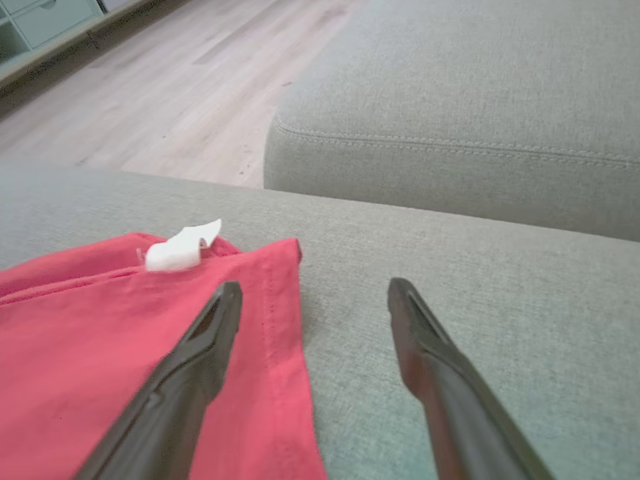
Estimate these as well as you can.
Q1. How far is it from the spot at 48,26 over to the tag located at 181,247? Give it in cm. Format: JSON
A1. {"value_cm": 218.6}

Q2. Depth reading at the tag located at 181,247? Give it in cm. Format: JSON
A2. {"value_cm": 17.0}

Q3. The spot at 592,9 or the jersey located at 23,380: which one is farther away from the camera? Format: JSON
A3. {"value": "spot at 592,9"}

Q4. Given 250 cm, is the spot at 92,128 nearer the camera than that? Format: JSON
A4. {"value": true}

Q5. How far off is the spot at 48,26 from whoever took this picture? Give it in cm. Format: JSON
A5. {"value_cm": 167.9}

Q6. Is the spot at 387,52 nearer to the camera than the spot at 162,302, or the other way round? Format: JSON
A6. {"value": "spot at 162,302"}

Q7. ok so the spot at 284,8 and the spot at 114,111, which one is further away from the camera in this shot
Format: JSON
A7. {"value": "spot at 284,8"}

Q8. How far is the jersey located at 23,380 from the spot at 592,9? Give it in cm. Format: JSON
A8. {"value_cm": 56.8}

